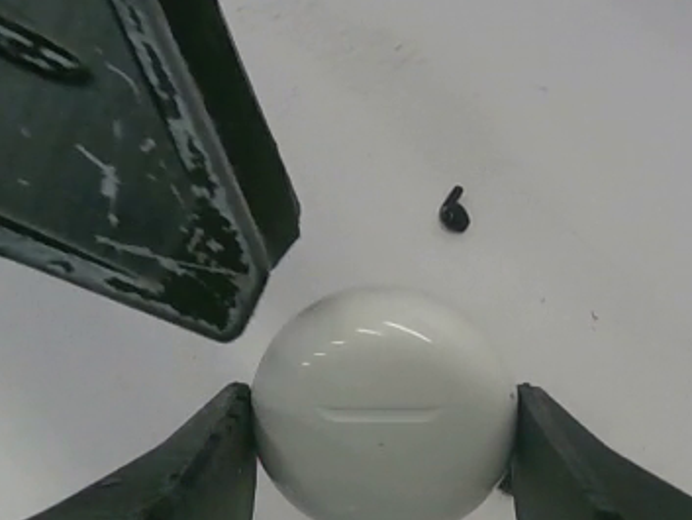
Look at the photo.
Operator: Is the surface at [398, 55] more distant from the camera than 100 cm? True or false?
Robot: false
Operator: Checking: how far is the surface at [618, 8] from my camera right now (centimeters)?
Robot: The surface at [618, 8] sits about 55.3 cm away.
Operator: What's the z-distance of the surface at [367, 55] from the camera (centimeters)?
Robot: That's 50.7 cm.
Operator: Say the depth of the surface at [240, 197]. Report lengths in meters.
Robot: I'd say 0.097 m.
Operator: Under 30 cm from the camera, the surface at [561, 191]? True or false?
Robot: false
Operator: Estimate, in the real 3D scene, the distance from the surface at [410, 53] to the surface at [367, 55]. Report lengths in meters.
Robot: About 0.029 m apart.
